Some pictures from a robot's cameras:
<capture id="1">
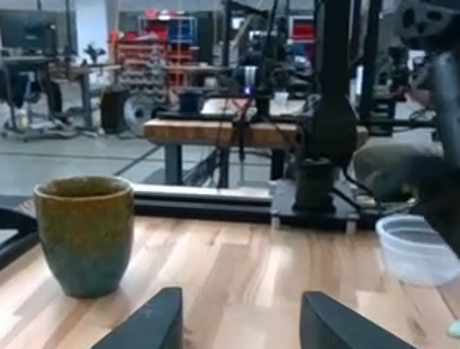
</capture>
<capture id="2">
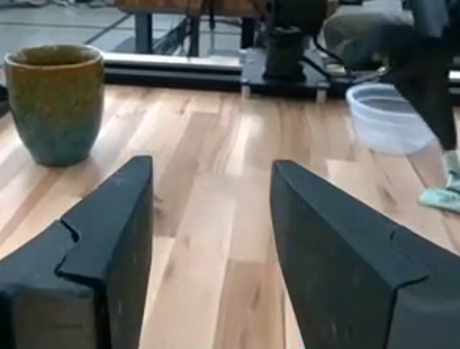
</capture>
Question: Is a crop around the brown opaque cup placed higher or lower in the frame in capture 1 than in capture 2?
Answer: Lower.

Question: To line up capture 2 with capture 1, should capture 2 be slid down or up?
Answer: Down.

